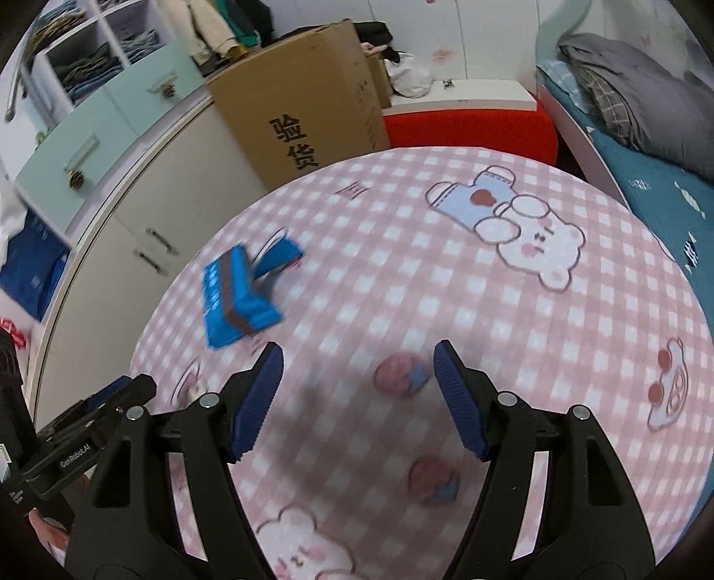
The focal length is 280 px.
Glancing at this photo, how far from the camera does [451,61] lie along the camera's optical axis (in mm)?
986

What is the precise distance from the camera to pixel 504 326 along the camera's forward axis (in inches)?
5.81

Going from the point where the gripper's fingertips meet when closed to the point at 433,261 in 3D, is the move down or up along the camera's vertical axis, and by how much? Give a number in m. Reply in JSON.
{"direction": "up", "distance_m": 0.046}

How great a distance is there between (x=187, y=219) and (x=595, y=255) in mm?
903

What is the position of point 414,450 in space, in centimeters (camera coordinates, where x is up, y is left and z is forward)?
(-9.6, -3.0, 12.5)

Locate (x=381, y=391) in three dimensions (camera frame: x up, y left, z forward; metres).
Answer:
(-0.068, -0.013, 0.150)

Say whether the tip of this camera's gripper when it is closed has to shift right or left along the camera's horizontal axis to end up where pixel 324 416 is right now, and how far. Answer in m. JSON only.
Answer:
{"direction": "left", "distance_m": 0.022}

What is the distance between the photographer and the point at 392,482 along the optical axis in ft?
0.39

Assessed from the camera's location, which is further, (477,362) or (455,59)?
(455,59)

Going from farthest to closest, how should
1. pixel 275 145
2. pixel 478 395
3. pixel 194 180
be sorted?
pixel 275 145 → pixel 194 180 → pixel 478 395

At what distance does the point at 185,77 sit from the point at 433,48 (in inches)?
42.77

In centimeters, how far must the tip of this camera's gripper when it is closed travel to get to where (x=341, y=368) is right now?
4.3

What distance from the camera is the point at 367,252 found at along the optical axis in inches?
8.16

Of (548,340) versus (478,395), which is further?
(548,340)

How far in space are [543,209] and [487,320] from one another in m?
0.11

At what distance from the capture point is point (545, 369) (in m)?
0.12

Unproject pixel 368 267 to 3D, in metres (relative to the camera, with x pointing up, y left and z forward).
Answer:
(0.005, -0.007, 0.199)

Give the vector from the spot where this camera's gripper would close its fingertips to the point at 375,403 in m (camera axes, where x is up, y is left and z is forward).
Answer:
(-0.038, -0.008, 0.017)

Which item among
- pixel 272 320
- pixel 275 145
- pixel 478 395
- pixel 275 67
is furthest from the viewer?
pixel 275 145

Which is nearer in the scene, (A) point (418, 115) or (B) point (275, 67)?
(B) point (275, 67)

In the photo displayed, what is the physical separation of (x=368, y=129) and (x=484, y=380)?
0.87 meters

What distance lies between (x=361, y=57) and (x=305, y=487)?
1.07 m

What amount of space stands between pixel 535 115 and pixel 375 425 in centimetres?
123.4

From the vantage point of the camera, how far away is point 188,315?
0.759ft

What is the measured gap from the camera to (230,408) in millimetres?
70

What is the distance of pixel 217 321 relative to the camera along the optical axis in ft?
0.60

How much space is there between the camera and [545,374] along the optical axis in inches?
4.86
